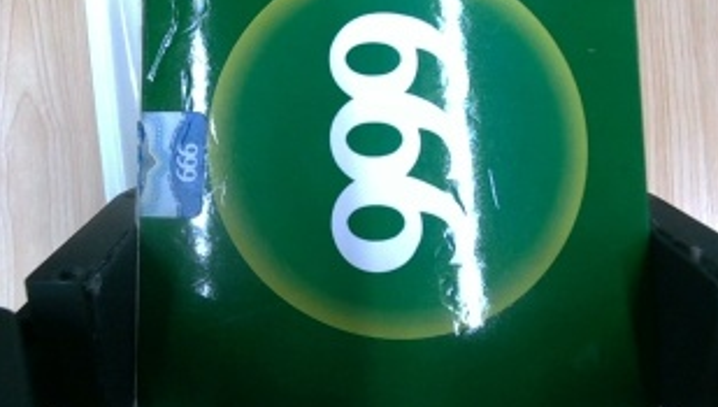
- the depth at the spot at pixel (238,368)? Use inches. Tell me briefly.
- Depth: 3.0 in.
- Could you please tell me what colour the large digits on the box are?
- The large digits on the box are white.
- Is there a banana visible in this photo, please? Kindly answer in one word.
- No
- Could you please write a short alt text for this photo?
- A glossy box with large white digits inside a circle sits between black gripper jaws above a wooden surface.
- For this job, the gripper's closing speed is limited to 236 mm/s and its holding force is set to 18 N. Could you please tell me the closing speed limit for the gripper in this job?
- The gripper's closing speed is limited to 236 mm/s.
